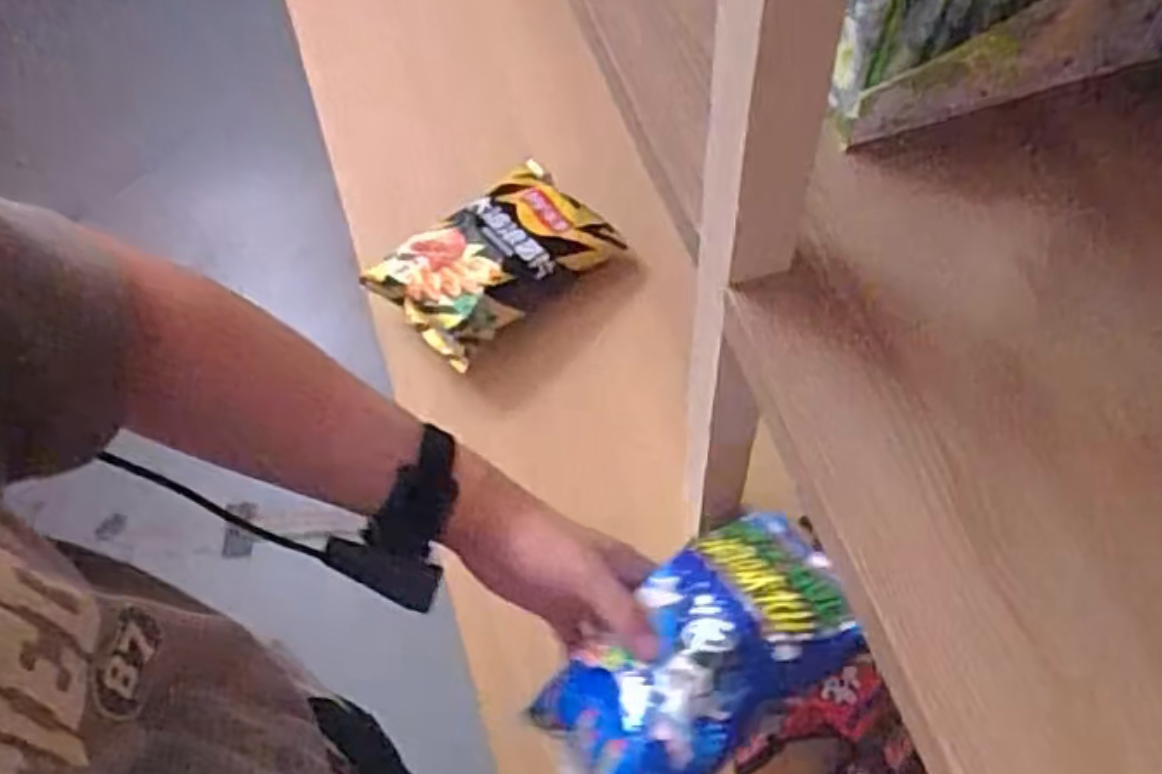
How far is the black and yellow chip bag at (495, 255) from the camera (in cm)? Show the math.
Edge pixels: (415, 333), (591, 208)
Real size ≈ 19.4 cm
Size in the image = √((591 − 415)² + (333 − 208)²) = 216 px
Focal length ≈ 980 px
Distance from the camera = focal length × real size / size in the image = 980 × 19.4 / 216 = 88.0 cm
